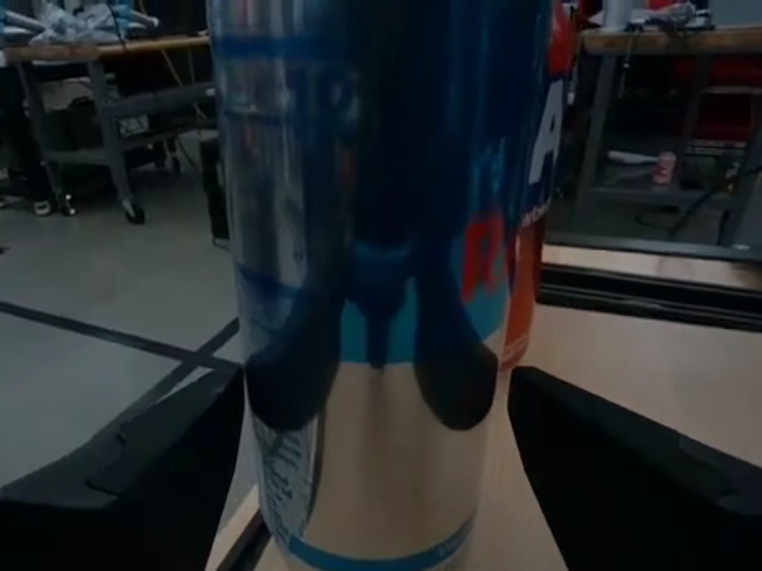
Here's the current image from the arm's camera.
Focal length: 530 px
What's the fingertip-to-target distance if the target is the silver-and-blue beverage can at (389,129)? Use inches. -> 2.3 in
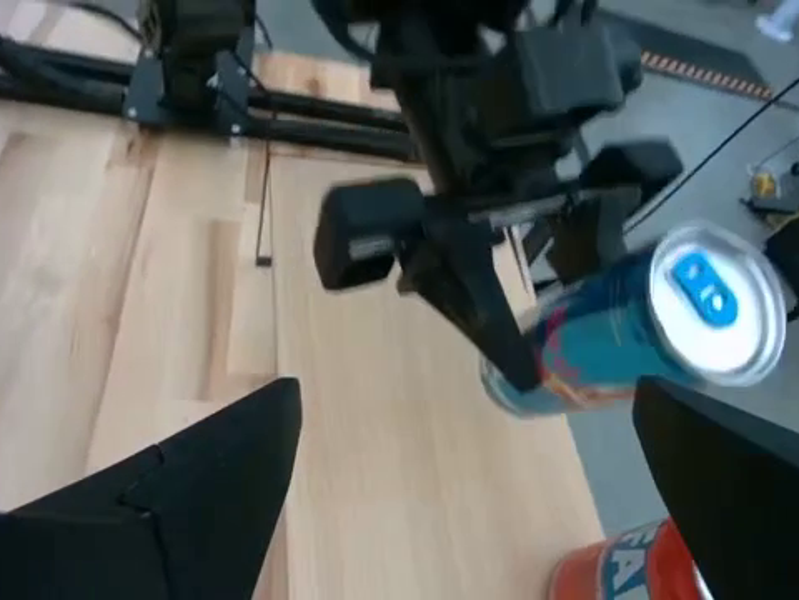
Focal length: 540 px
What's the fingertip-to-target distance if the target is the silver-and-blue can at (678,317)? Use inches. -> 3.6 in
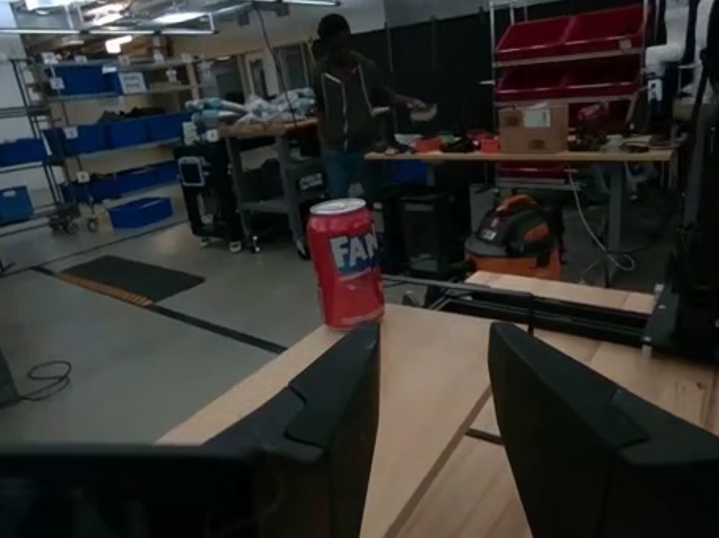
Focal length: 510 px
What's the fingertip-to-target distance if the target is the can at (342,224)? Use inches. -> 14.5 in
